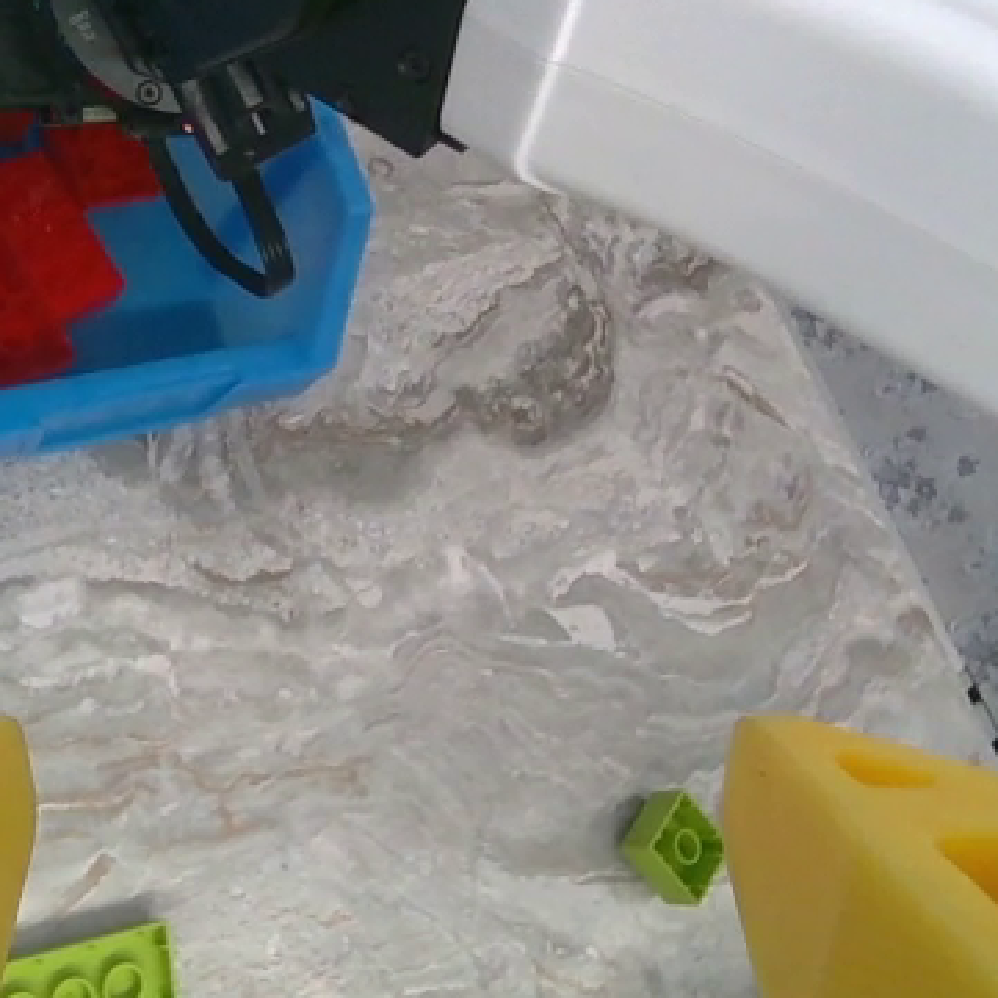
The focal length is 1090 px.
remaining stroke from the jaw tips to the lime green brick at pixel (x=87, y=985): 5.7 inches
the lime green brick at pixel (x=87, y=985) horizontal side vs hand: left
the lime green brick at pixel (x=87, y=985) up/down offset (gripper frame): down: 9.3 inches
